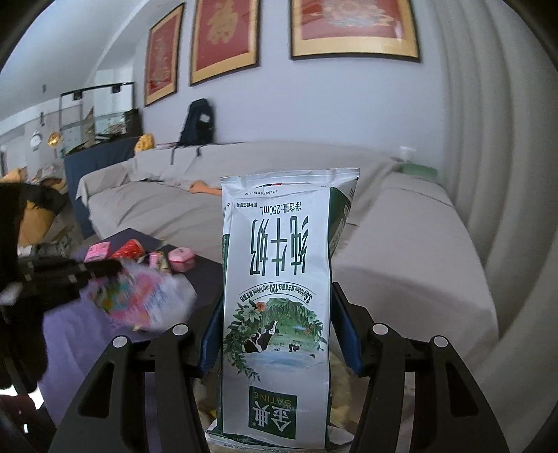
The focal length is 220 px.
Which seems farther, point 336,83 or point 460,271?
point 336,83

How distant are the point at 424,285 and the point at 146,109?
2.740 meters

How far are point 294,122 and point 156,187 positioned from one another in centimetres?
104.2

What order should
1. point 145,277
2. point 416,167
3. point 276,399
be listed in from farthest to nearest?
point 416,167, point 145,277, point 276,399

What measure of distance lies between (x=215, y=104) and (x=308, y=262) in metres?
1.618

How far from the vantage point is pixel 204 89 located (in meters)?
1.304

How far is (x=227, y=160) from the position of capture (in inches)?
44.58

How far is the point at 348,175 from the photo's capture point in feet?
0.327

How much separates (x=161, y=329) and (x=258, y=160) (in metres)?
0.988

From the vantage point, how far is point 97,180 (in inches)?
57.49

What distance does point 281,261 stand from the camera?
0.092 m

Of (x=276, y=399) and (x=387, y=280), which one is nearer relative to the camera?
(x=276, y=399)

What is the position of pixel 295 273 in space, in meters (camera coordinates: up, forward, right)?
(-0.016, 0.090, 0.007)

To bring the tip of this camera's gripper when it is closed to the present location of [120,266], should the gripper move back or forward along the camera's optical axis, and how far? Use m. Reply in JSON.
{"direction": "forward", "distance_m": 0.055}

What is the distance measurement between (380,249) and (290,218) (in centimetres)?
24.2

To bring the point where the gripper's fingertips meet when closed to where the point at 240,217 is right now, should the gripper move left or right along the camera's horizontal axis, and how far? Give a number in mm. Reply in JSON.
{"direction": "left", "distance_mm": 20}

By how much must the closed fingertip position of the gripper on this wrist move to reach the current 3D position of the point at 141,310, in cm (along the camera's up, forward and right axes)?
(-3.4, 3.3, -13.0)

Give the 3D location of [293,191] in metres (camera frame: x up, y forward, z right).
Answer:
(0.021, 0.101, 0.007)

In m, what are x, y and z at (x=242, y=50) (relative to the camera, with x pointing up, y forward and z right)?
(1.203, 1.013, -0.246)

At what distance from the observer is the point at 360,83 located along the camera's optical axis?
82.5 cm

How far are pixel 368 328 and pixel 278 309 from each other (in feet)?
0.125

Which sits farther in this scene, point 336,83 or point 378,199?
point 336,83

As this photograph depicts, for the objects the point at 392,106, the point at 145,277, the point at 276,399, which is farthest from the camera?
the point at 392,106

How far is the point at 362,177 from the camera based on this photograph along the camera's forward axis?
2.579 feet

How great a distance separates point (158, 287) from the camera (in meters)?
0.179

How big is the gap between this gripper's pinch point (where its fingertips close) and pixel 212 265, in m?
0.415

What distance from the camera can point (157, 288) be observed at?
17.8 cm
